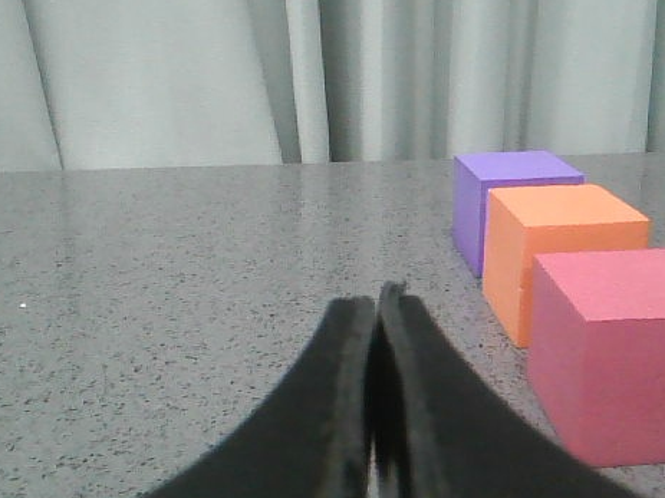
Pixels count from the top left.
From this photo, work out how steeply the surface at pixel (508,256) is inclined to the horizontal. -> 88 degrees.
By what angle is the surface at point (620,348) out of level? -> 88 degrees.
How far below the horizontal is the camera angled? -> 22 degrees.
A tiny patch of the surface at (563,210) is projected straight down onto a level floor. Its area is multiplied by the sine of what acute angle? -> 90 degrees.
